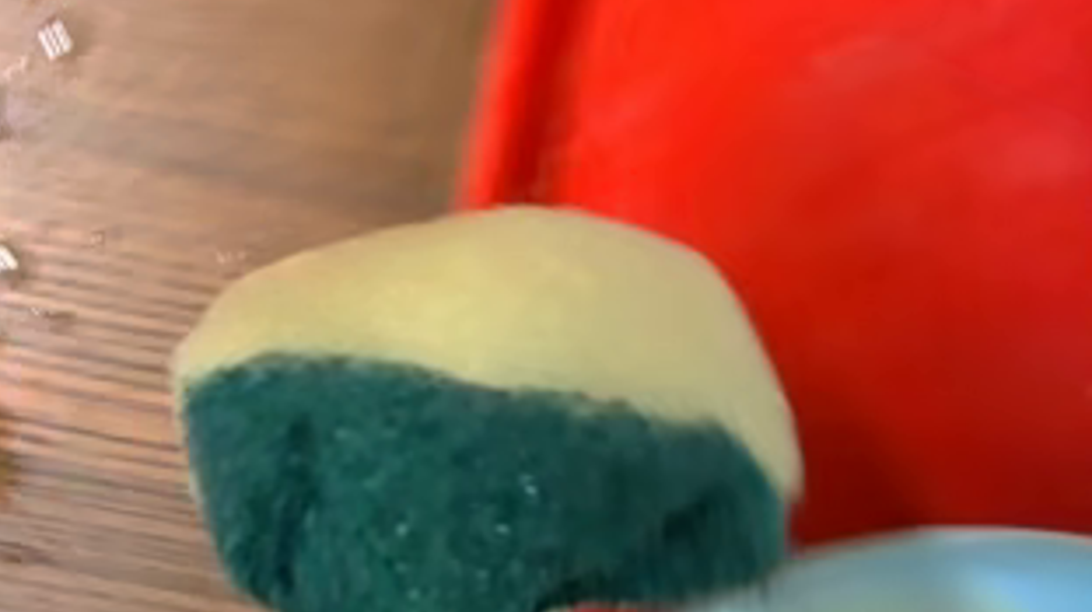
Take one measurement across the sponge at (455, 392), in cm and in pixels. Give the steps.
Physical size ≈ 3.2 cm
Edge pixels: (362, 239), (584, 603)
Apparent size = √((584 − 362)² + (603 − 239)²) = 426 px
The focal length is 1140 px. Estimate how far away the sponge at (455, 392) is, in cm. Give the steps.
Distance = focal length × physical size / apparent size = 1140 × 3.2 / 426 = 8.6 cm
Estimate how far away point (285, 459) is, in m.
0.079
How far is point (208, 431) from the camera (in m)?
0.082
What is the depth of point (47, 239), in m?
0.190
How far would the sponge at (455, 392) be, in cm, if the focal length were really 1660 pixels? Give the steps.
Distance = focal length × physical size / apparent size = 1660 × 3.2 / 426 = 12.5 cm
